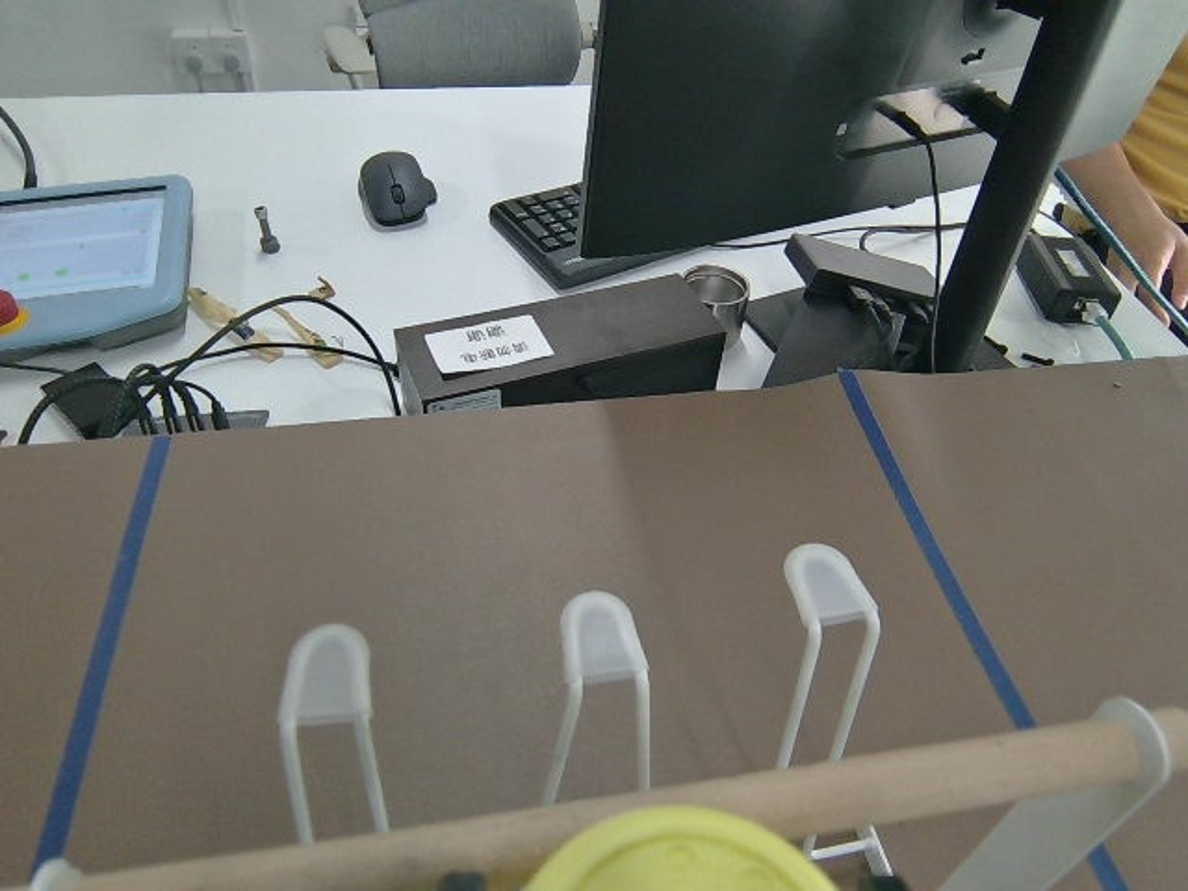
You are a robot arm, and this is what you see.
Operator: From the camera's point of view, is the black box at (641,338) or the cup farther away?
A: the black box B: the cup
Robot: B: the cup
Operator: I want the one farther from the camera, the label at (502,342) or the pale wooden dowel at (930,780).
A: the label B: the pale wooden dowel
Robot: A: the label
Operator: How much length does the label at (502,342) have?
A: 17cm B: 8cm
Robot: B: 8cm
